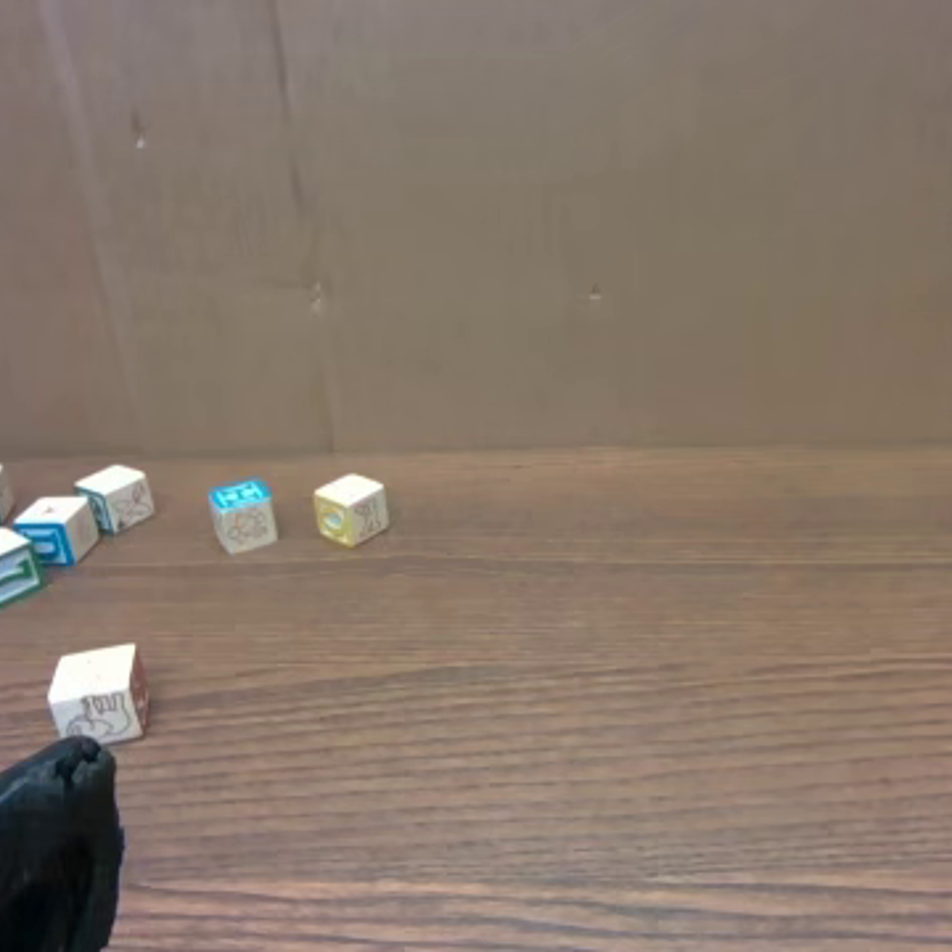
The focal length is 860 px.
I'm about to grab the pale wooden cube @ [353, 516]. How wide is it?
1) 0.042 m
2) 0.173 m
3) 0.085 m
1)
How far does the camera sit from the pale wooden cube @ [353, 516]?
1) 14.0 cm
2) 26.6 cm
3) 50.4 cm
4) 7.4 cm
3)
